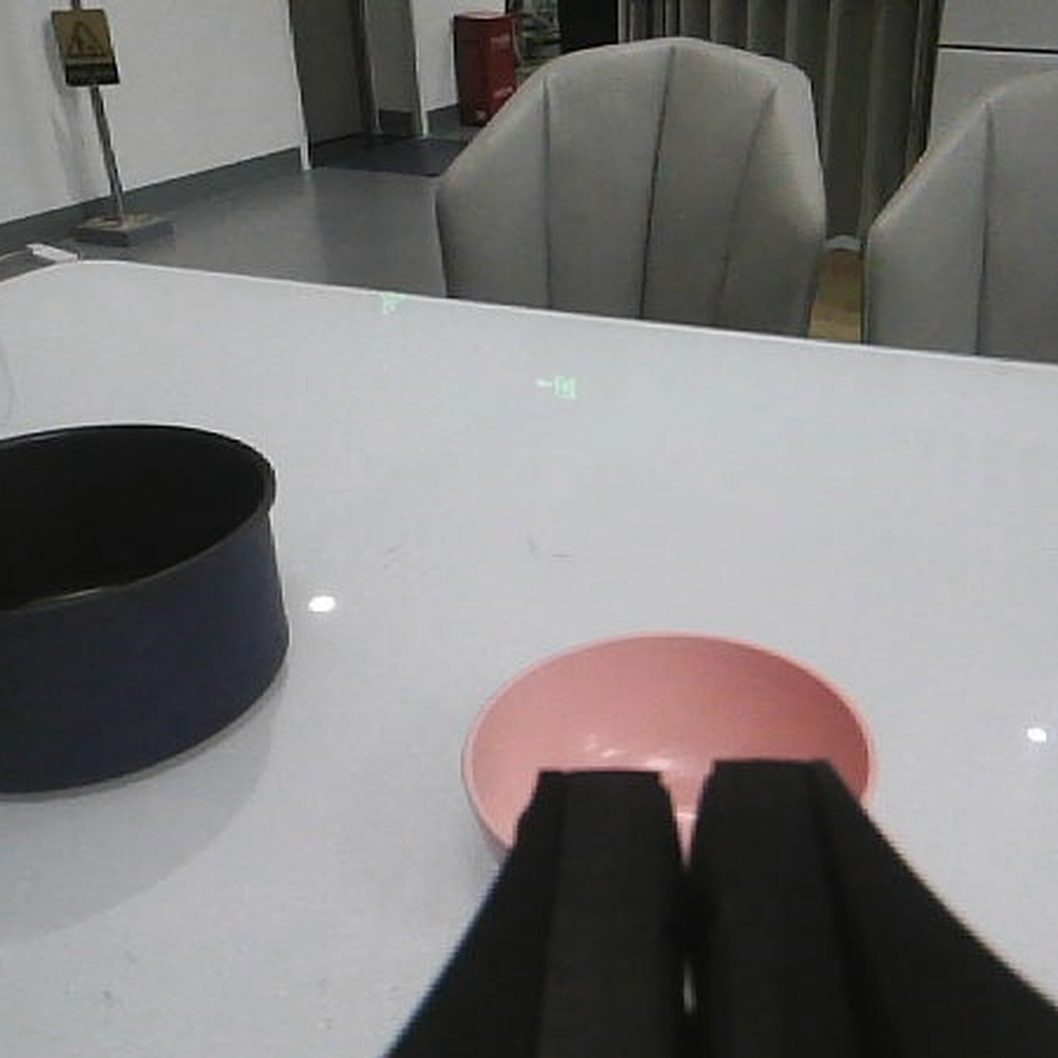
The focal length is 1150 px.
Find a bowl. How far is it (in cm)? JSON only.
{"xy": [647, 704], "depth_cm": 44.0}
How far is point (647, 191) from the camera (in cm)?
142.2
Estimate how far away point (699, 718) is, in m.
0.443
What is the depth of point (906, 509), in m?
0.666
